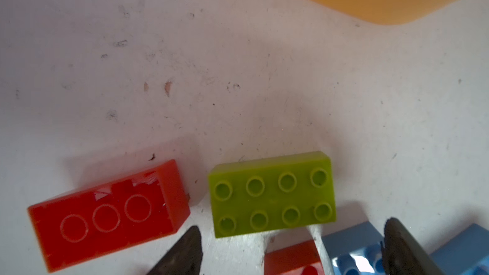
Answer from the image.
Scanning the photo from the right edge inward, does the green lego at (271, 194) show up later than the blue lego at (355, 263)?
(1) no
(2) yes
2

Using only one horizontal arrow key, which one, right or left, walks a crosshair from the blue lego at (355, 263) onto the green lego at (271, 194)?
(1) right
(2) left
2

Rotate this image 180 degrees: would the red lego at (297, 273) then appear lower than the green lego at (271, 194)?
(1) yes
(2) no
2

